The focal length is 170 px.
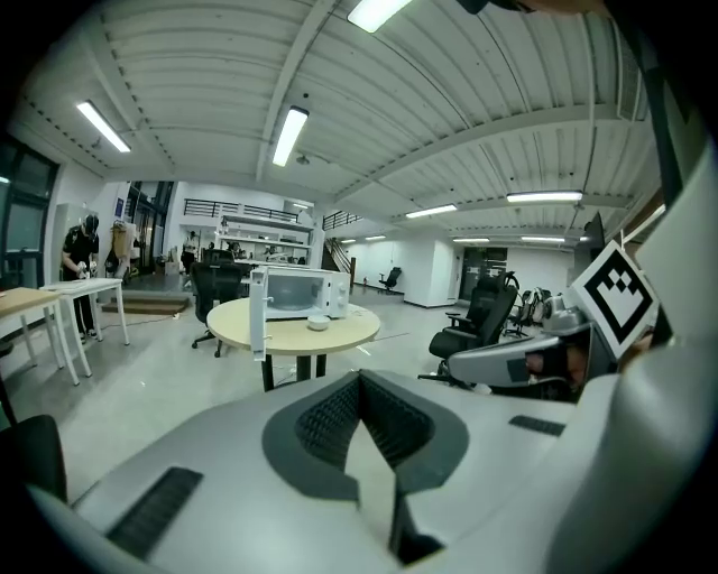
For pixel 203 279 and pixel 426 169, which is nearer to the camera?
pixel 203 279

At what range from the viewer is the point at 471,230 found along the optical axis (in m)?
4.954

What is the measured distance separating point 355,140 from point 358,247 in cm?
482.2

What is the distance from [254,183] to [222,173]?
714mm

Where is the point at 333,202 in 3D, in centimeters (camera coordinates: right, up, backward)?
(-61.0, 213.4, -403.2)

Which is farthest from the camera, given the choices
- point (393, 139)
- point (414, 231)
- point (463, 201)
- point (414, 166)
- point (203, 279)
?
point (414, 231)

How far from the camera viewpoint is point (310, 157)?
240.9cm

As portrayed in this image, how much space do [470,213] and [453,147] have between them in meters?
2.900

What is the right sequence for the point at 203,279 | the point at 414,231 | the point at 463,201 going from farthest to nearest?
the point at 414,231
the point at 463,201
the point at 203,279

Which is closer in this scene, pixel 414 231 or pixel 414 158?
pixel 414 158

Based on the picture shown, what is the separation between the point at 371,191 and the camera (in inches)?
142.99

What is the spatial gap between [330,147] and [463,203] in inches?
125.32

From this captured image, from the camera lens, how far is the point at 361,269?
6872mm

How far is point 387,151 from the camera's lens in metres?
2.205

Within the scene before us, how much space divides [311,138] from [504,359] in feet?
9.844

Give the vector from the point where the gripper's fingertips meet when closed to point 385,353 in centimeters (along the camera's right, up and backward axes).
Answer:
(35.8, -84.6, -205.2)

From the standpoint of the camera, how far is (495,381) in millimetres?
111

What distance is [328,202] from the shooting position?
3990 mm

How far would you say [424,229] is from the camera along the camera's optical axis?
5.387 meters

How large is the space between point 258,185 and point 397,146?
291.1cm

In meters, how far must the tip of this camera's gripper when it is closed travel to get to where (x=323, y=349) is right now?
0.514

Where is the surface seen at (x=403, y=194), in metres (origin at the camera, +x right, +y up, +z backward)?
(1.050, 2.130, -3.589)

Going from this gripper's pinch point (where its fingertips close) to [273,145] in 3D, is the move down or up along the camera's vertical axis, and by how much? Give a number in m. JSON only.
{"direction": "up", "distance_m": 2.062}

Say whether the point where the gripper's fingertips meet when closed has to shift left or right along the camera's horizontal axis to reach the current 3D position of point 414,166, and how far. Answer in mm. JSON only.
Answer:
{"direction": "right", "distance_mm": 863}

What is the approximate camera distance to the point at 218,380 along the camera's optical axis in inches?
43.92

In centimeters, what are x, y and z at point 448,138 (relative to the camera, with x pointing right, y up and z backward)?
(113.5, 186.5, -158.4)

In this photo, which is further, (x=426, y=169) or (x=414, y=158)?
(x=426, y=169)
